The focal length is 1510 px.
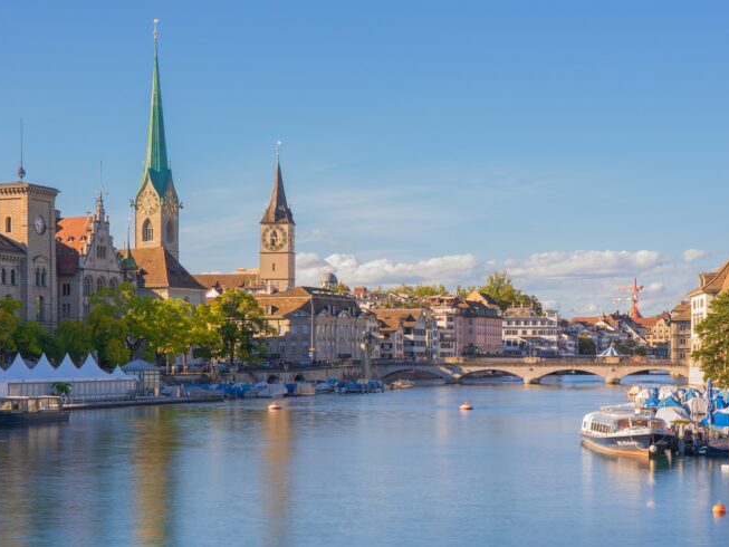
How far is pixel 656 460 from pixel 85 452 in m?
27.4

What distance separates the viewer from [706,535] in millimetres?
48018

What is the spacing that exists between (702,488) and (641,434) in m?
13.1

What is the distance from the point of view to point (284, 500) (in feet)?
186

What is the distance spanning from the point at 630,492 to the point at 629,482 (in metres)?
3.27

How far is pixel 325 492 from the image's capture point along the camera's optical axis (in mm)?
59206

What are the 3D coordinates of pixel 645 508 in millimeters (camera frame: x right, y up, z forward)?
(10128, -8461, 54323)

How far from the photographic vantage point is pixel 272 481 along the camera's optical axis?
62715 millimetres

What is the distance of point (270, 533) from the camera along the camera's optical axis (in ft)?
160

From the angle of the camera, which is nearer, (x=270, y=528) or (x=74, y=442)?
(x=270, y=528)

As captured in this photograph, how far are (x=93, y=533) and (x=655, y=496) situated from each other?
22.0 meters

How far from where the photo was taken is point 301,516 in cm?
5254

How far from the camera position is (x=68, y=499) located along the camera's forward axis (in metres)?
55.7

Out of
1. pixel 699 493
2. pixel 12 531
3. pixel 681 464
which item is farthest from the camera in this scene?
pixel 681 464

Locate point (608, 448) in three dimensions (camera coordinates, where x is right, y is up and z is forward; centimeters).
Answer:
(1201, -858, 7412)

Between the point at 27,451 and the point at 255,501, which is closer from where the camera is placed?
the point at 255,501

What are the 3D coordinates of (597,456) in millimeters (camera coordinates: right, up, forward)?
(11329, -8863, 73242)

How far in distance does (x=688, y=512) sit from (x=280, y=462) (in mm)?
23375

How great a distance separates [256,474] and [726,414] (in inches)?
1033

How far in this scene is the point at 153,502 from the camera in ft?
182

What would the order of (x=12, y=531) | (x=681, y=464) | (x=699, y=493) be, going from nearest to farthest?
(x=12, y=531)
(x=699, y=493)
(x=681, y=464)

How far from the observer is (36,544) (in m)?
45.7
